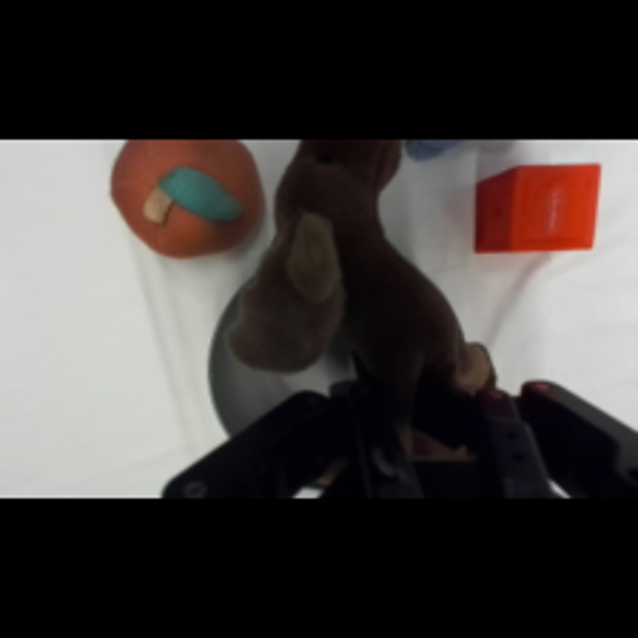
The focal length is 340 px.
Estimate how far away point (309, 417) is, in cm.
10.3
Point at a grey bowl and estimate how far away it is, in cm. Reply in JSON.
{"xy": [234, 385], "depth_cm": 25.4}
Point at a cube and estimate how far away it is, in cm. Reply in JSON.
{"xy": [534, 206], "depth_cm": 22.6}
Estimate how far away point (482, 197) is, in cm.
26.3
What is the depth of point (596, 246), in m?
0.281
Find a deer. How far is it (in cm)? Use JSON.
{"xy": [357, 286], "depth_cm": 12.3}
